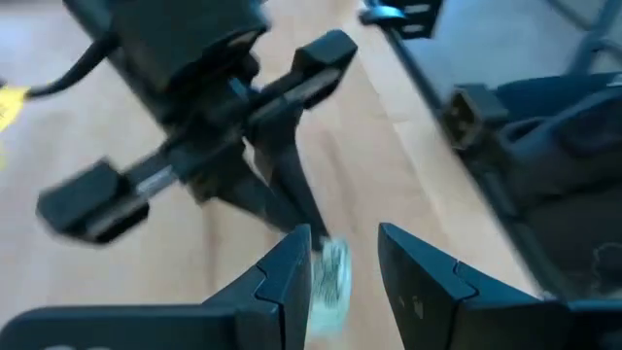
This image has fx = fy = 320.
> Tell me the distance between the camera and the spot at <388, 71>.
360 mm
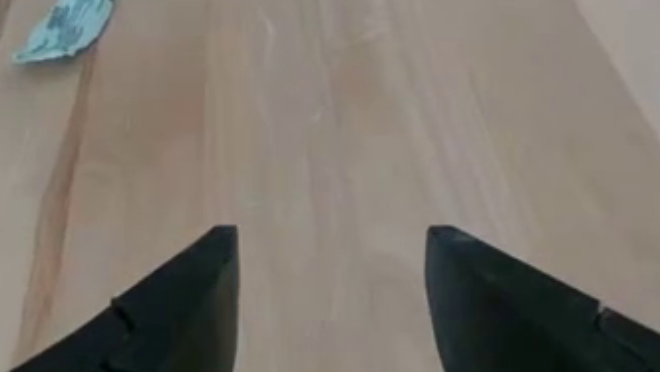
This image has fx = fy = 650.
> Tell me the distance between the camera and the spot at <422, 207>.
197 mm
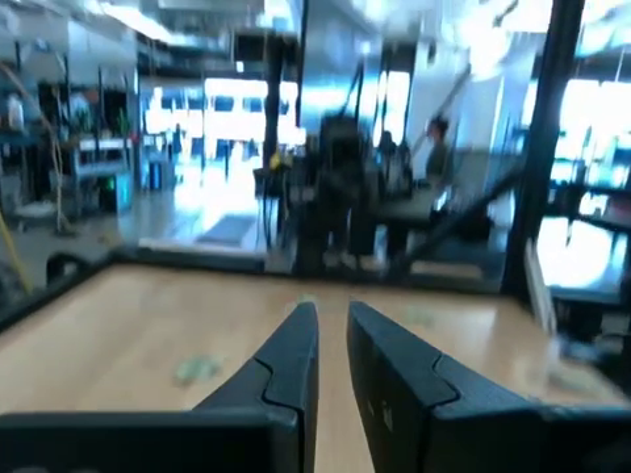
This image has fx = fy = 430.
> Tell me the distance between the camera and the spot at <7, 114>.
3881 mm
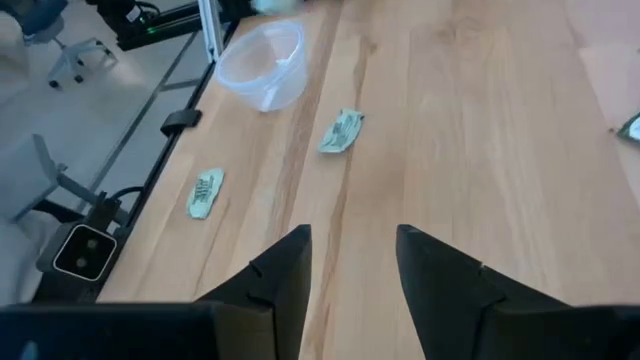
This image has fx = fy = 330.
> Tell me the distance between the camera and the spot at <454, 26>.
342 mm
